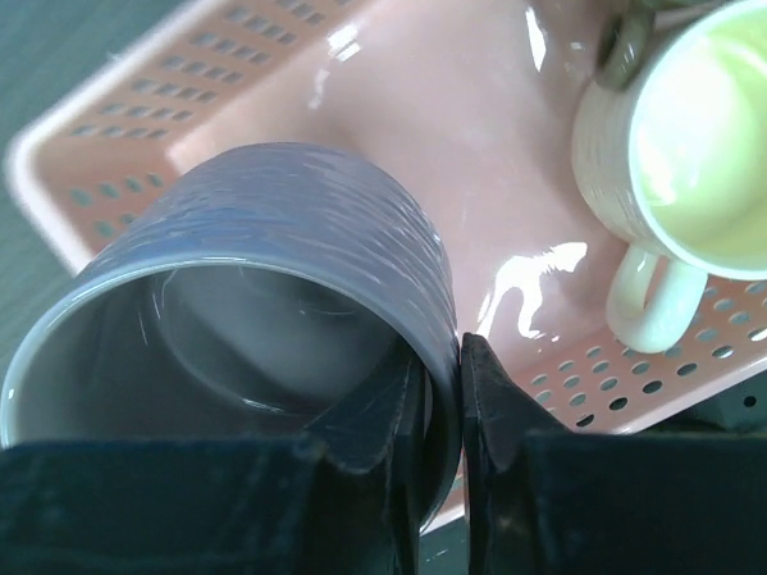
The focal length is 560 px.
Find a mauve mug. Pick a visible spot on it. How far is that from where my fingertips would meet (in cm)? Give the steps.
Where the fingertips would meet: at (442, 343), depth ≈ 14.9 cm
Mauve mug: at (241, 307), depth ≈ 16.7 cm
Forward = object depth - fingertip depth = 16.7 - 14.9 = 1.8 cm
Right of the fingertips ≈ -6.1 cm
Down from the fingertips ≈ -0.9 cm
Straight-line distance = √(forward² + right² + down²) = √(1.8² + (-6.1)² + (-0.9)²) = 6.4 cm
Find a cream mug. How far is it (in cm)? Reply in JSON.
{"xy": [743, 158], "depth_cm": 25.6}
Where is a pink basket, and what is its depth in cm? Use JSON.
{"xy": [418, 68], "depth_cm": 25.5}
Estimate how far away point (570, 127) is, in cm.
25.8
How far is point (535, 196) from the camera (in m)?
0.268
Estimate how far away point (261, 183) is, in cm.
12.6
